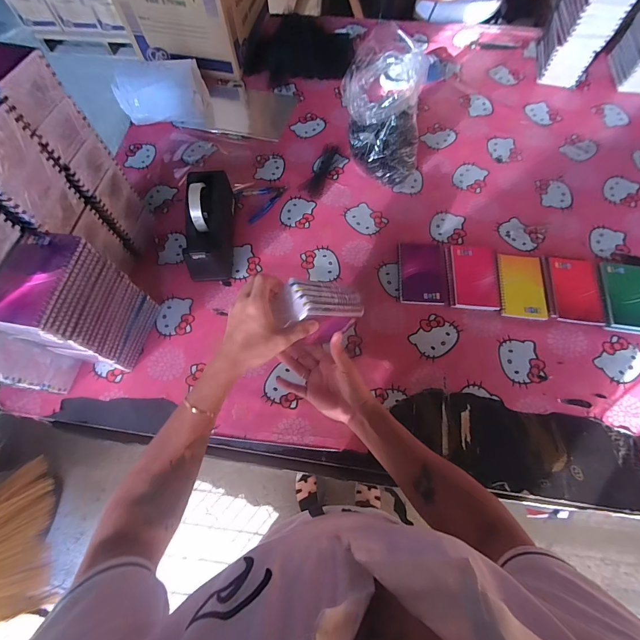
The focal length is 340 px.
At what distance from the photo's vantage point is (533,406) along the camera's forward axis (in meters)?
0.570

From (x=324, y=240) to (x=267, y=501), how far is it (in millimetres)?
1109

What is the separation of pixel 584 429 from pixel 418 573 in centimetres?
49.8

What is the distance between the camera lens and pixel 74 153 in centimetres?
50.1

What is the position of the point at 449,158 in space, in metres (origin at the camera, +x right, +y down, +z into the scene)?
(0.303, -0.378, 0.785)

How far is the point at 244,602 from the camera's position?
22.1 cm

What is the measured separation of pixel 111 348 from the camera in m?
0.533

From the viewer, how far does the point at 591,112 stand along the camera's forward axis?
2.774ft

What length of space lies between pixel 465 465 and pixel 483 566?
0.307 metres

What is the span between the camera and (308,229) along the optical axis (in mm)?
719

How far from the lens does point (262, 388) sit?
1.923ft

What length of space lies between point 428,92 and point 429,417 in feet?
2.719

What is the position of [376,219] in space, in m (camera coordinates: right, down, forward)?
(0.121, -0.216, 0.722)

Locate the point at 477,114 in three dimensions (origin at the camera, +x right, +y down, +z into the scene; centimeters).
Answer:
(39.7, -51.7, 84.7)

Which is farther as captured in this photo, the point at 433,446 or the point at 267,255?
the point at 267,255

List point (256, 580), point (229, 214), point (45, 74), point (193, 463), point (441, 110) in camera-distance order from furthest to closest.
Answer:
point (441, 110)
point (229, 214)
point (45, 74)
point (193, 463)
point (256, 580)

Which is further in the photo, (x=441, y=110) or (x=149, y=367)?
(x=441, y=110)

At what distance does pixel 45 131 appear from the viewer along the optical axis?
452 millimetres

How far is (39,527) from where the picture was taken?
118.4 cm

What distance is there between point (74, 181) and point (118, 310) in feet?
0.677

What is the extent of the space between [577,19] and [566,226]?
1.585ft

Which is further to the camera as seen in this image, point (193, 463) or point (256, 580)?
point (193, 463)

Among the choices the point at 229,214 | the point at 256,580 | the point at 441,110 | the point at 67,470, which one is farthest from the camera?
the point at 67,470
